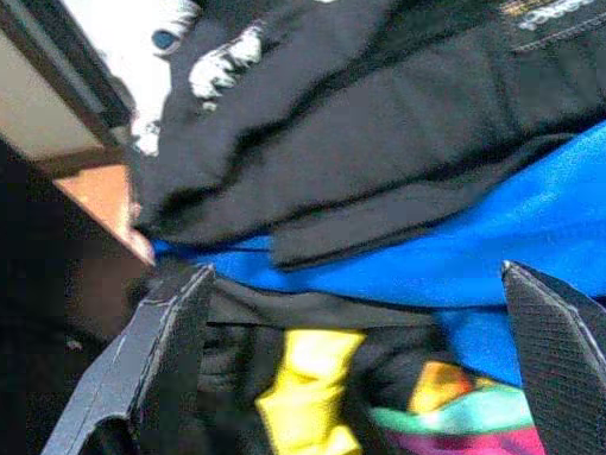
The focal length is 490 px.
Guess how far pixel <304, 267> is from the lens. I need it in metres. Estimated at 0.192 m.
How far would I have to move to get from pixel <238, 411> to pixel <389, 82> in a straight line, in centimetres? About 16.6 cm apart.
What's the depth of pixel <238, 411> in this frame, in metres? Somewhere near 0.233 m.
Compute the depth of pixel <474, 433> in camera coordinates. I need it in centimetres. 17.8 cm or so.
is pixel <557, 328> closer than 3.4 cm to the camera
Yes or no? No
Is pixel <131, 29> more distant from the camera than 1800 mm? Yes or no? No
